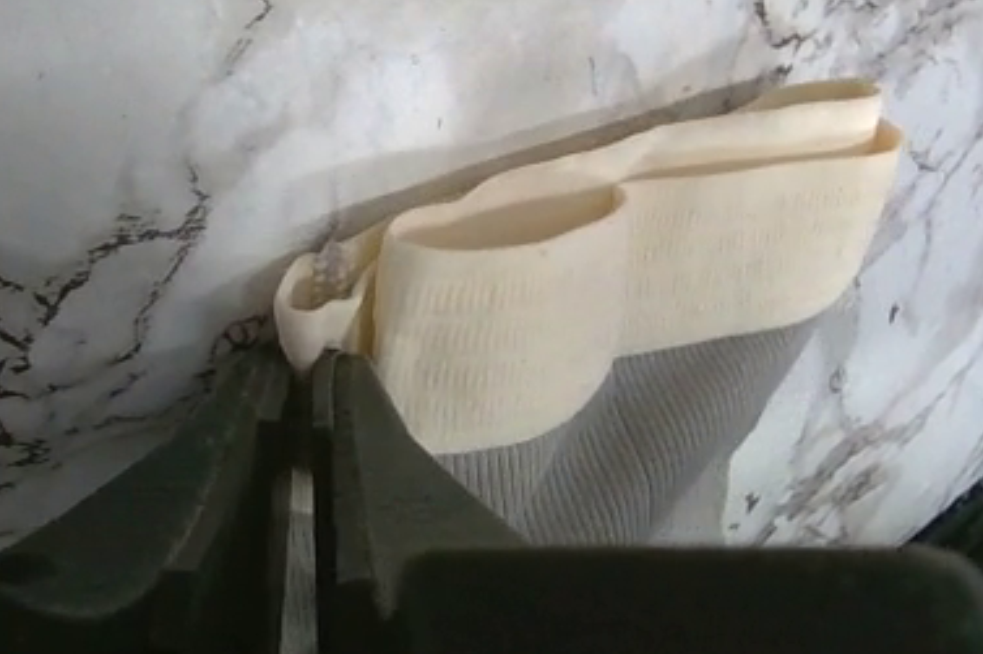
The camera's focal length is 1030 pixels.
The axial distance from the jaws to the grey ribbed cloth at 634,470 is 2.0 cm.
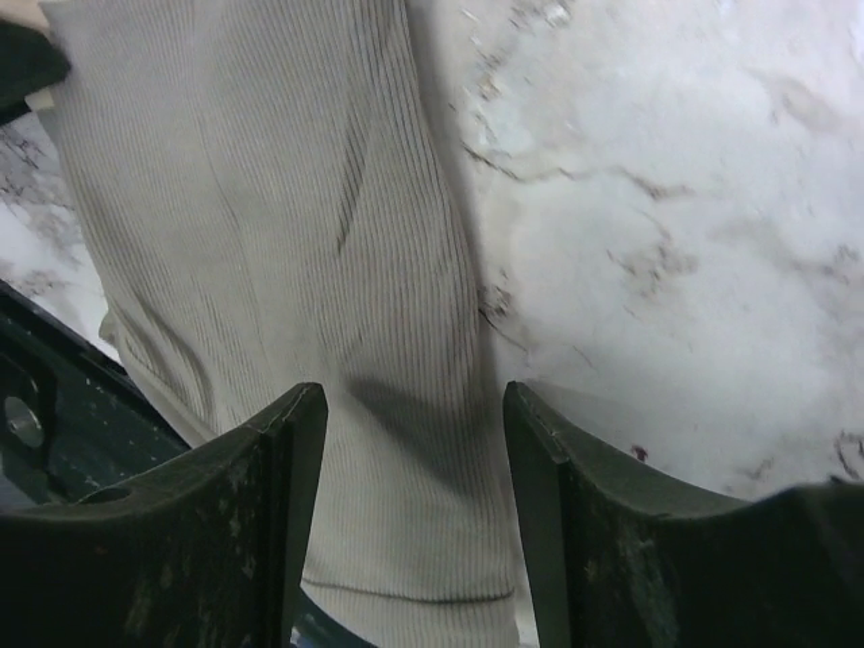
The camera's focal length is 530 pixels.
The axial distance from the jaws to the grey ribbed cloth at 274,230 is 4.1 cm.
